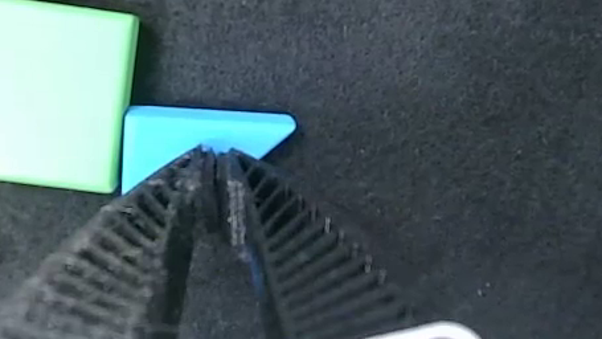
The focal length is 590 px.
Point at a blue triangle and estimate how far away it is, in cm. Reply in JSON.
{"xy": [159, 134], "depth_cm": 12.2}
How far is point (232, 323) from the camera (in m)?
0.136
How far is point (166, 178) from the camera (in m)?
0.113
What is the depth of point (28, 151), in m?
0.119
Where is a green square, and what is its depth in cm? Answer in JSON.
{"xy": [33, 74], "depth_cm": 11.8}
